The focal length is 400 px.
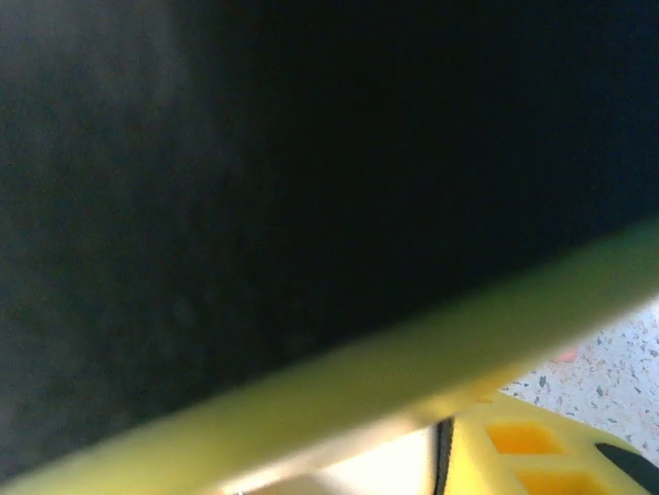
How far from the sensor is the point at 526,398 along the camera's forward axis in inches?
7.21

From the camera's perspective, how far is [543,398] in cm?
18.3

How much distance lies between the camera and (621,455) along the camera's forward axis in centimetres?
5.8

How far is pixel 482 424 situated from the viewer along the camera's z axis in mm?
68

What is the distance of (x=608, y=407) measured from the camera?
0.182 meters

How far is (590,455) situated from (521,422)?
0.012 meters

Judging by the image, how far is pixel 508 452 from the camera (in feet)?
0.227

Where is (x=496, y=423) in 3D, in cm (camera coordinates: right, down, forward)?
(2.9, 3.0, 6.9)

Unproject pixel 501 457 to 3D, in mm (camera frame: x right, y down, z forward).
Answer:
(25, 30, 59)

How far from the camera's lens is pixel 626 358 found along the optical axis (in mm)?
191

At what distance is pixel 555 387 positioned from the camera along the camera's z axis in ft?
0.607

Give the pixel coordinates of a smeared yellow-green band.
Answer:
[360, 361]
